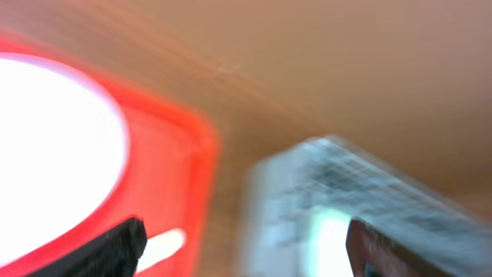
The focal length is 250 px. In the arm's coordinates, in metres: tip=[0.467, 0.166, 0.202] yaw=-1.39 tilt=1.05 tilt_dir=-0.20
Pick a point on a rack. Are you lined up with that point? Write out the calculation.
Rack: pixel (361, 185)
Going straight down, the gripper lands at: (132, 257)
Gap right in the picture ≈ 0.286 m
Gap up in the picture ≈ 0.104 m
Picture right, in the arm's axes = (cos(yaw), sin(yaw)) = (cos(-1.39), sin(-1.39)) = (0.180, -0.984)
Picture up, in the arm's axes = (-sin(yaw), cos(yaw)) = (0.984, 0.180)
Move = gap right × picture right + gap up × picture up = 0.286 × (0.180, -0.984) + 0.104 × (0.984, 0.180) = (0.154, -0.263) m
New position = tip + move = (0.467, 0.166) + (0.154, -0.263) = (0.621, -0.097) m
Distance to move = √(0.154² + (-0.263)²) = 0.305 m
Lined up (within 0.02 m)? 0.305 ≥ 0.02, so no
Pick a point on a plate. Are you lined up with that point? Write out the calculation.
Plate: pixel (53, 146)
Going straight down, the gripper lands at: (132, 257)
Gap right in the picture ≈ -0.098 m
Gap up in the picture ≈ 0.098 m
Picture right, in the arm's axes = (cos(yaw), sin(yaw)) = (cos(-1.39), sin(-1.39)) = (0.180, -0.984)
Picture up, in the arm's axes = (-sin(yaw), cos(yaw)) = (0.984, 0.180)
Move = gap right × picture right + gap up × picture up = -0.098 × (0.180, -0.984) + 0.098 × (0.984, 0.180) = (0.079, 0.114) m
New position = tip + move = (0.467, 0.166) + (0.079, 0.114) = (0.546, 0.280) m
Distance to move = √(0.079² + 0.114²) = 0.139 m
Lined up (within 0.02 m)? 0.139 ≥ 0.02, so no
